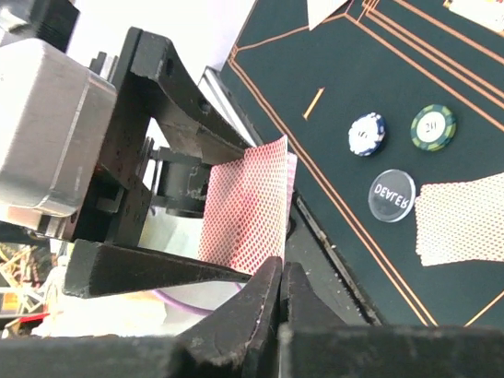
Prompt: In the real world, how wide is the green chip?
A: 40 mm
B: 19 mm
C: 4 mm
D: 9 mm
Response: A: 40 mm

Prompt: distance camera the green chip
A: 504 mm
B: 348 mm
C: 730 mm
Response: B: 348 mm

